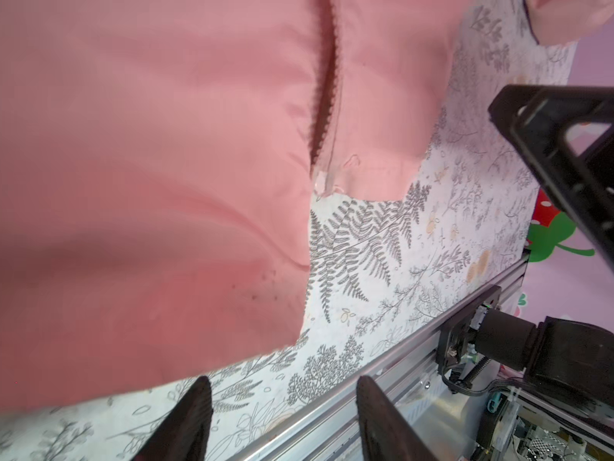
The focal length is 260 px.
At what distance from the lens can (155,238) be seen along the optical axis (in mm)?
83

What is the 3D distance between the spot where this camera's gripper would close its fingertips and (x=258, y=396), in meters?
0.07

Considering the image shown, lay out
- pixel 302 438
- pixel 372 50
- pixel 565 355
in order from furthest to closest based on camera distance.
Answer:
pixel 565 355
pixel 302 438
pixel 372 50

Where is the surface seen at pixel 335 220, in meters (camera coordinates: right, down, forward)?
(0.017, -0.005, 0.164)

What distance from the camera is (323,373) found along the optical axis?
187mm

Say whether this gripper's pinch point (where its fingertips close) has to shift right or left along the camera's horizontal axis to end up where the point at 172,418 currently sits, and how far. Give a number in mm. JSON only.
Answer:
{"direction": "left", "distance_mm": 27}

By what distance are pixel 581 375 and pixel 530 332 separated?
0.06 m

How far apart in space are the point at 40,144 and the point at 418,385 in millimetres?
374

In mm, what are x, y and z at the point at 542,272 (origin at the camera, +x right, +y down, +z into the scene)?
(494, 83, 585)

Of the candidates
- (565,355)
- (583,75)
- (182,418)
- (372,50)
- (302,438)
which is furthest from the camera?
(583,75)

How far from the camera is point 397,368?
0.883 ft

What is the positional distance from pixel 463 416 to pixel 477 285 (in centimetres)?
27.4

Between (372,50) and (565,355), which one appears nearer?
(372,50)

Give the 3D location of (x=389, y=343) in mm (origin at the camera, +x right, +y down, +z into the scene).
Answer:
(78, 102, 249)

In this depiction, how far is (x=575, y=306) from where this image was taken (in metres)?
0.56

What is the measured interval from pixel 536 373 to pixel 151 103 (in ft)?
1.43

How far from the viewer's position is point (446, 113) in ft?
0.76

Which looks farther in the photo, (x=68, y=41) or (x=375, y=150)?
(x=375, y=150)

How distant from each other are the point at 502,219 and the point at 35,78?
497 mm

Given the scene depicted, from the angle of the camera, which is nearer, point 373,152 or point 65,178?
point 65,178

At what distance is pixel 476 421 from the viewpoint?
58.9cm

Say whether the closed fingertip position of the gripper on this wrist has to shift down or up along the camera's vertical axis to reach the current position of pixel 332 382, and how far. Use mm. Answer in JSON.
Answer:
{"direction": "down", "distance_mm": 56}

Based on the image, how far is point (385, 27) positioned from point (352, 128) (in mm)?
44

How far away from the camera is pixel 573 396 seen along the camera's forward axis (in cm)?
29.1

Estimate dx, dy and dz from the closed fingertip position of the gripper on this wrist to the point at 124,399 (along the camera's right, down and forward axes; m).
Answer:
(-0.066, 0.009, 0.005)

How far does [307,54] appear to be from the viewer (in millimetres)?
108

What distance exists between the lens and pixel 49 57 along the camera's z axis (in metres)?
0.07
